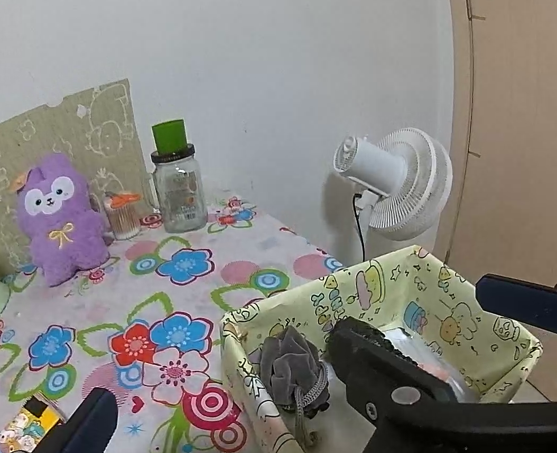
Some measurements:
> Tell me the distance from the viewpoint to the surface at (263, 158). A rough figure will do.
0.76 m
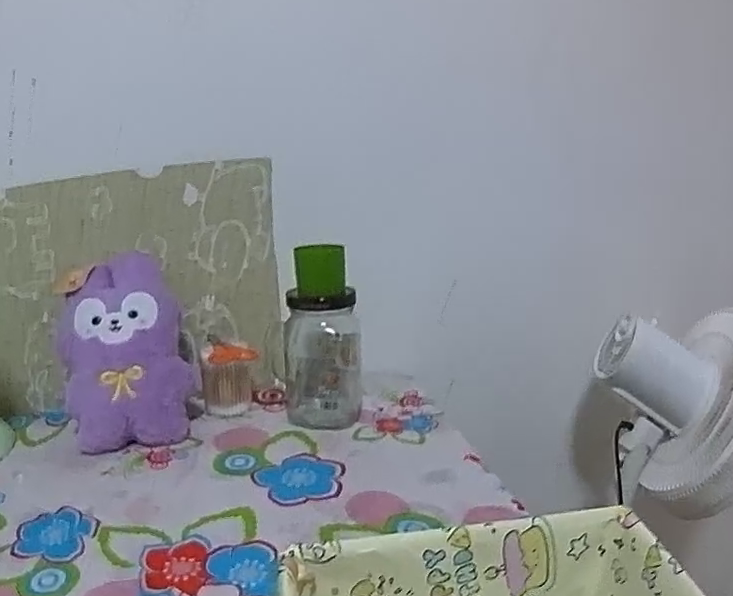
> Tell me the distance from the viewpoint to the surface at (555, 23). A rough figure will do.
0.77 m
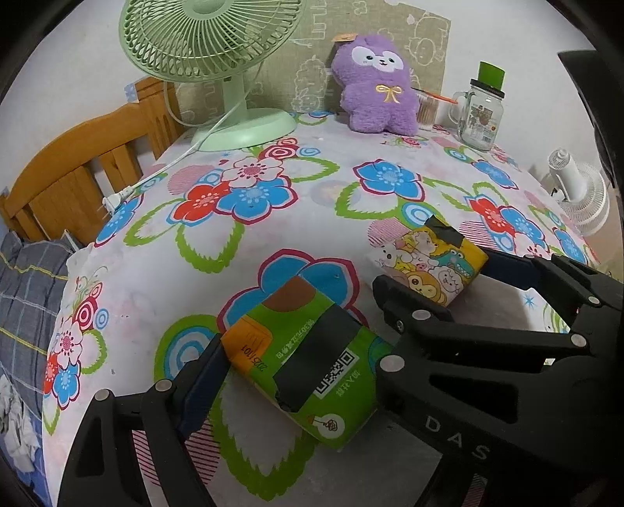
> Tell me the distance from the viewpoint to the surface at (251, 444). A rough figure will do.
0.09 m
